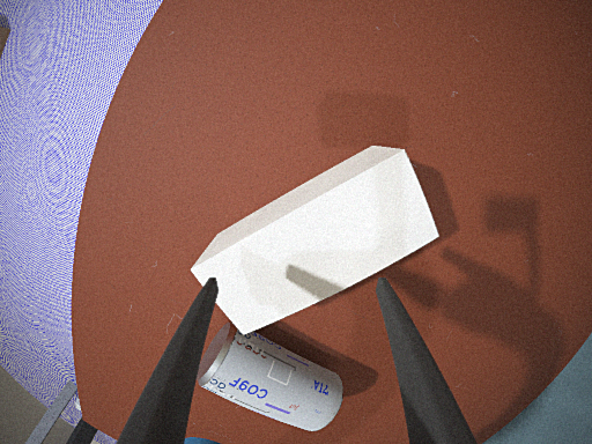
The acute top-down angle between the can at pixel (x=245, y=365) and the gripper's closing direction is 37 deg.
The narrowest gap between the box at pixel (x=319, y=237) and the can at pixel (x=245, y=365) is 1.0 inches.
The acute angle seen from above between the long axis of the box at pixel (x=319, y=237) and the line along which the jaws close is 30 deg.
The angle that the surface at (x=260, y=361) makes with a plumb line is 24 deg.
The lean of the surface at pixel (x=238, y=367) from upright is 45 deg.
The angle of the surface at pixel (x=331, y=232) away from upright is 90 deg.
